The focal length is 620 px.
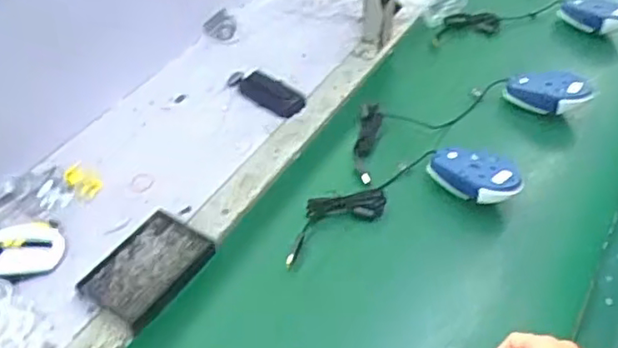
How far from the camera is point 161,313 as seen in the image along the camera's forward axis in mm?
670

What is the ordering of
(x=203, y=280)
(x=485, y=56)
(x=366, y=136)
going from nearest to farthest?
(x=203, y=280), (x=366, y=136), (x=485, y=56)

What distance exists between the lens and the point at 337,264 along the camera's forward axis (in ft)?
2.384

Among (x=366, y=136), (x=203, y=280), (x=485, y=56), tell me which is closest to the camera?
(x=203, y=280)

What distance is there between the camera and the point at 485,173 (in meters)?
0.755

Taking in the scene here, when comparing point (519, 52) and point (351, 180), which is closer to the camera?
point (351, 180)

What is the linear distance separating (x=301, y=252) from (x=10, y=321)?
1.069 ft

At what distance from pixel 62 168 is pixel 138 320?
250mm

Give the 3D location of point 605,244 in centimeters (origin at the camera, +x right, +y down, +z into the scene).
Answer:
(36.1, 8.6, 74.9)

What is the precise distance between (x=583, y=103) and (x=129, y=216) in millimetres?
647

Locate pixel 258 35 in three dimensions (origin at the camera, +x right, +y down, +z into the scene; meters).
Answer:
(-0.085, -0.235, 1.041)

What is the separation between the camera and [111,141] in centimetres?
82.5

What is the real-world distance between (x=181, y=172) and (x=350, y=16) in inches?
16.90

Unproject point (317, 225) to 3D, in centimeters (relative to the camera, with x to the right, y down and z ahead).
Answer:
(1.1, 6.3, 75.2)

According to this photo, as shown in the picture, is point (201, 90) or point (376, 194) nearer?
point (376, 194)

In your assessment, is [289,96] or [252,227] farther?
[289,96]

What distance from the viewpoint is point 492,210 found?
2.528 ft

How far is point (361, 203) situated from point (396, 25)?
15.26 inches

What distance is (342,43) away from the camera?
1002mm

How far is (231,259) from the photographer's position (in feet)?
2.338

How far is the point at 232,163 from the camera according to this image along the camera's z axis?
83.5 centimetres

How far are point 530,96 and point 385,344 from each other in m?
0.431

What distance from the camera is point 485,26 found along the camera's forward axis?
3.451 feet
